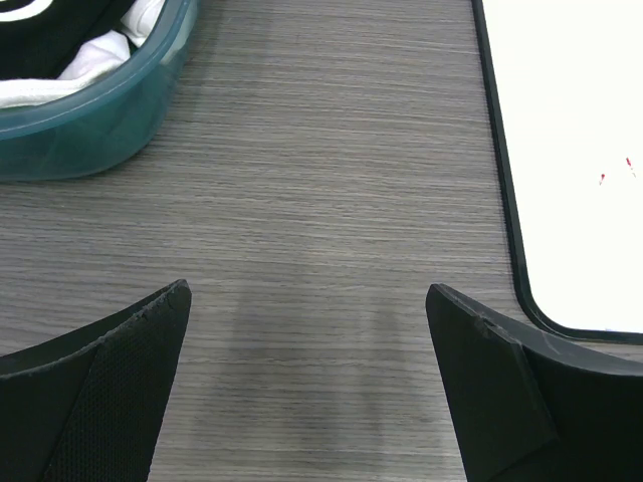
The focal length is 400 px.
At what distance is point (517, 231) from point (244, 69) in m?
0.201

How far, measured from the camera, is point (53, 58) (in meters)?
0.190

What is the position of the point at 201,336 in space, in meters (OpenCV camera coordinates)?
(-0.059, 0.046, 0.191)

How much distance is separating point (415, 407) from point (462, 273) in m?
0.073

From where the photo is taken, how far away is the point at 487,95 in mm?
261

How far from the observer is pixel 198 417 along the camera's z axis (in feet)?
0.579

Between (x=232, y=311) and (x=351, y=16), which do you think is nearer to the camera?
(x=232, y=311)

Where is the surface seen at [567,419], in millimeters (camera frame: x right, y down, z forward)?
(44, 32, 71)

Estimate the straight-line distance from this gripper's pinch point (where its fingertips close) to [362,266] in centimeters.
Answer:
6.4

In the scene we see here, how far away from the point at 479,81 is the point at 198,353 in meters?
0.246

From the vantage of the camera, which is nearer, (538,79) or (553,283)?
(553,283)

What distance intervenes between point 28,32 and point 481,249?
248mm

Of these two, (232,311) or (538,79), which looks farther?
(538,79)

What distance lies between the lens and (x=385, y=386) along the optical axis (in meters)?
0.184

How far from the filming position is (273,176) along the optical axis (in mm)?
232

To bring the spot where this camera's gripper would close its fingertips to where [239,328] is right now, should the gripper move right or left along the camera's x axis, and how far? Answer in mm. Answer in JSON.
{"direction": "left", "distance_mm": 37}

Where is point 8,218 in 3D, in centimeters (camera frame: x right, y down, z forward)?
(-17.2, -1.4, 21.3)

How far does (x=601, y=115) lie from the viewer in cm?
25.6

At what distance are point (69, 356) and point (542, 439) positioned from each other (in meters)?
0.097

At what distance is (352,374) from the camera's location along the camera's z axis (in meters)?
0.186

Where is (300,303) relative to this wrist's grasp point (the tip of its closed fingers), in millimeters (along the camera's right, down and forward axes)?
(-8, 12, 51)

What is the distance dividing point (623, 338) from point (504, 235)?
2.99 inches

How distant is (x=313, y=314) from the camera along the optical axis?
0.649 feet

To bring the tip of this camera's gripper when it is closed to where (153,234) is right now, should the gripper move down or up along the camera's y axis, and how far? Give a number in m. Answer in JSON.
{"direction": "up", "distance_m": 0.023}

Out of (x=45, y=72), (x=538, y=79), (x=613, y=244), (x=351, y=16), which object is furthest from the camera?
(x=351, y=16)

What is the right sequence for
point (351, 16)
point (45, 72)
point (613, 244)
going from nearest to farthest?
point (45, 72), point (613, 244), point (351, 16)

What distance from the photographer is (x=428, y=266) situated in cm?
21.0
